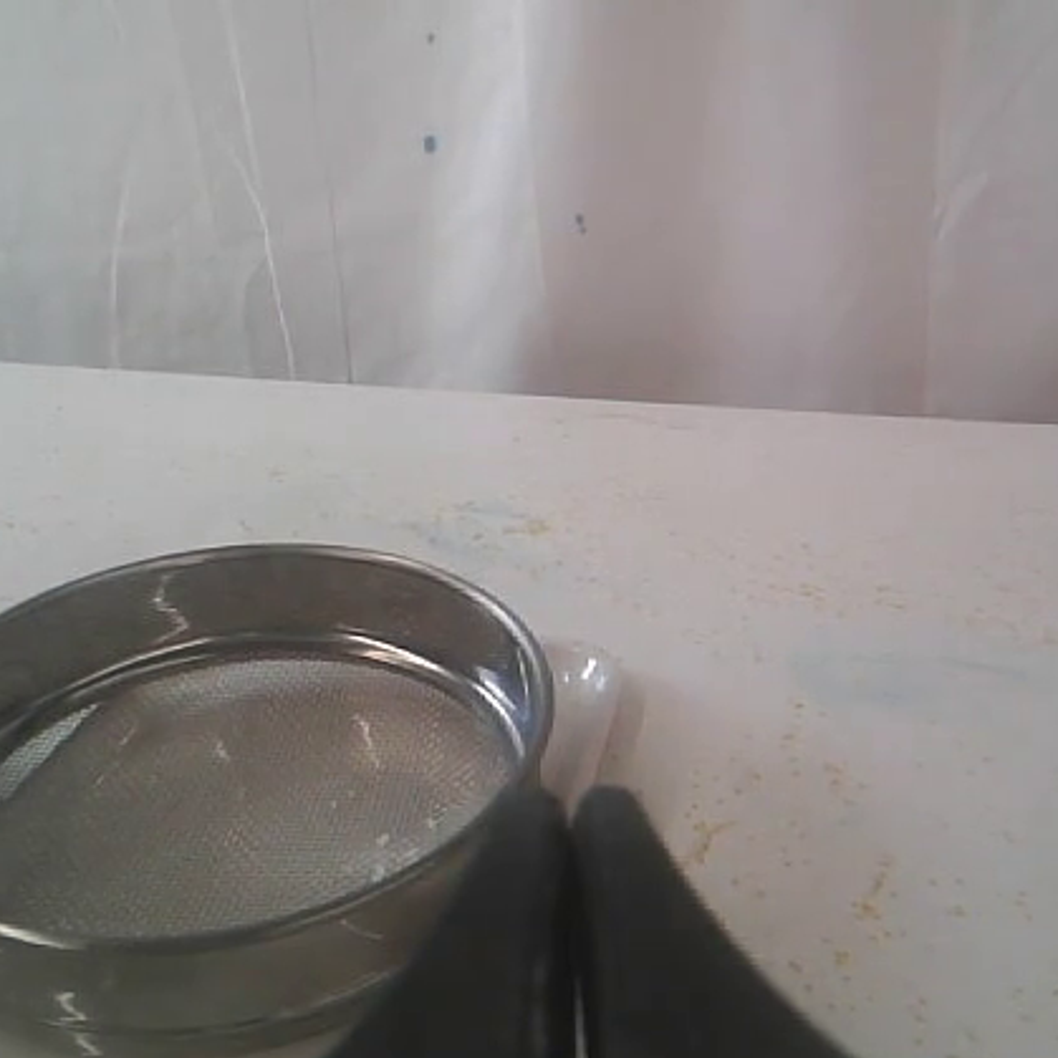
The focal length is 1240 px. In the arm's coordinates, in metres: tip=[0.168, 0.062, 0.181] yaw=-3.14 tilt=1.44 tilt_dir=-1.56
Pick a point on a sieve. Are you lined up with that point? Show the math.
Sieve: pixel (208, 761)
Where the gripper would land if lowered straight down: below the picture
Error right in the picture ≈ -0.125 m
Error up in the picture ≈ 0.268 m
Picture right, in the arm's axes = (cos(yaw), sin(yaw)) = (cos(-3.14), sin(-3.14)) = (-1.000, -0.002)
Picture up, in the arm's axes = (-sin(yaw), cos(yaw)) = (0.002, -1.000)
Move = error right * picture right + error up * picture up = -0.125 * (-1.000, -0.002) + 0.268 * (0.002, -1.000) = (0.126, -0.268) m
Goal = tip + move = (0.168, 0.062) + (0.126, -0.268) = (0.294, -0.206) m
Length of the move = sqrt(0.126^2 + (-0.268)^2) = 0.296 m
Lined up (within 0.02 m)? 0.296 >= 0.02, so no
